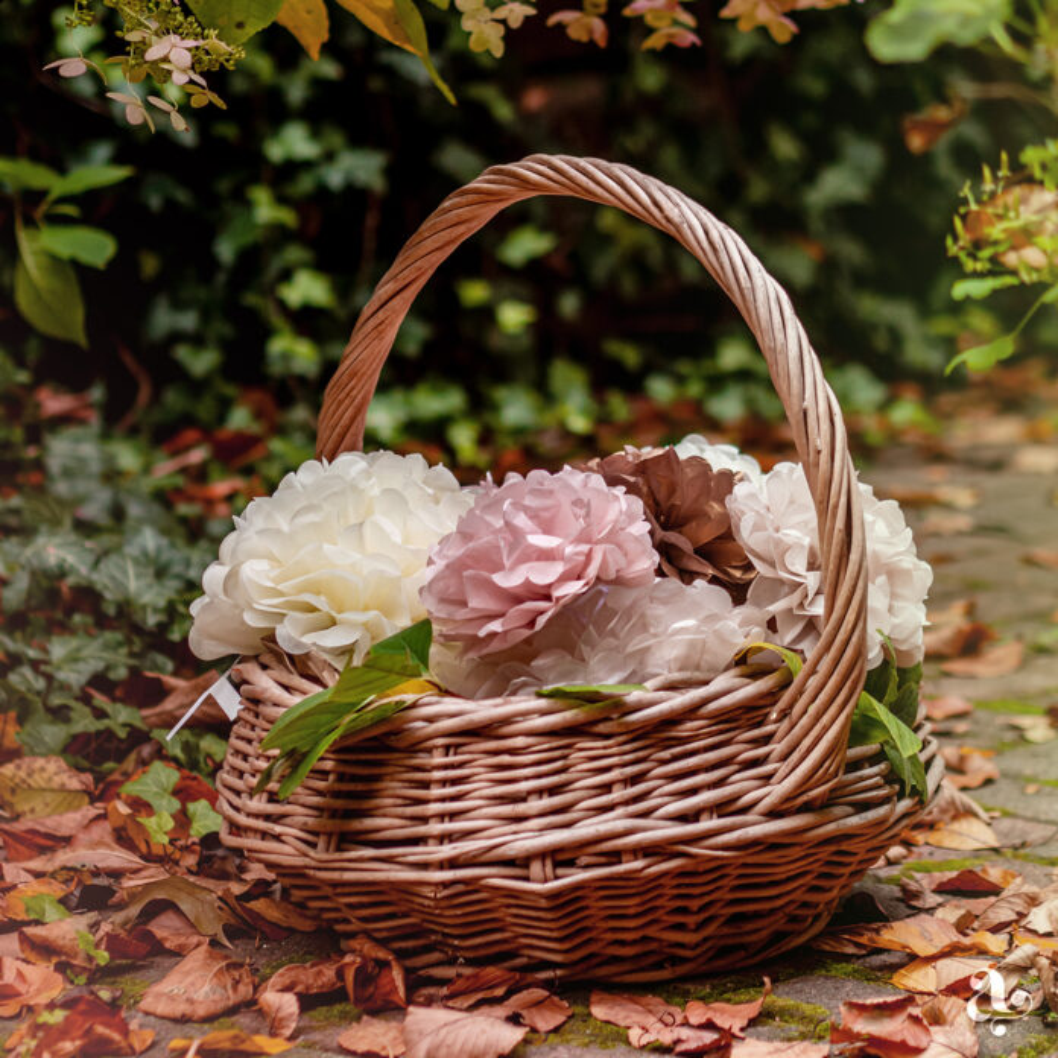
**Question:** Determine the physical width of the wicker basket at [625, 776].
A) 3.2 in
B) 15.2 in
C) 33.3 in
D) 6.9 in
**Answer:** B)

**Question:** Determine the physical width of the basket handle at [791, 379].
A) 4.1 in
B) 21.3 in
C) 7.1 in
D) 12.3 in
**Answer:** D)

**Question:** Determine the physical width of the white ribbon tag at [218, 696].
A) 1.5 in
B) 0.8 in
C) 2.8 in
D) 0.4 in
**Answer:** B)

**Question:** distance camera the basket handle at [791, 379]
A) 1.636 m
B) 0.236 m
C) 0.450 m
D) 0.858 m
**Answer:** D)

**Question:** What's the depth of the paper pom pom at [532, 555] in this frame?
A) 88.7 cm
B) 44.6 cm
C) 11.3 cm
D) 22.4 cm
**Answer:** A)

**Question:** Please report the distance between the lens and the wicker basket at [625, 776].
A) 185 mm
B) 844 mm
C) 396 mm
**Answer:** B)

